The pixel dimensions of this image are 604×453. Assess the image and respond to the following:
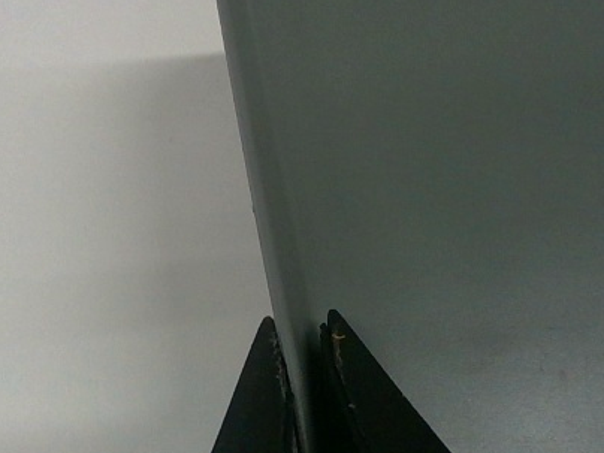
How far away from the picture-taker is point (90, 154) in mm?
187

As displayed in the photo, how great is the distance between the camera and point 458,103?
0.134 m

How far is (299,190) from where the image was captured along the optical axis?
0.393 feet

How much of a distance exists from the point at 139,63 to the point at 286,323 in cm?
14.6

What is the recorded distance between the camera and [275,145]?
125mm

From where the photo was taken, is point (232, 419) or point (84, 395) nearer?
point (232, 419)

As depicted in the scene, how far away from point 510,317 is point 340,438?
0.042 m

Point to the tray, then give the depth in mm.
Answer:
(473, 130), 130 mm

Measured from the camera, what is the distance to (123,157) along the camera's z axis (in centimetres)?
18.8

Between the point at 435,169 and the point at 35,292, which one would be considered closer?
the point at 435,169

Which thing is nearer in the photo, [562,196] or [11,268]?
[562,196]

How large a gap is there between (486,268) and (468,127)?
0.108ft

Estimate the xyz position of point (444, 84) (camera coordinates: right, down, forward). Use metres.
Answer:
(0.031, -0.032, 0.137)

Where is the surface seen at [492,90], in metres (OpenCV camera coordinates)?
(0.042, -0.030, 0.137)

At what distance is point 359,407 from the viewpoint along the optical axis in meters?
0.078

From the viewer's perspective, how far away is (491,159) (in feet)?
0.417

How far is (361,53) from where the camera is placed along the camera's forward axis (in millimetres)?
140

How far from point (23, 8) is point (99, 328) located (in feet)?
0.437
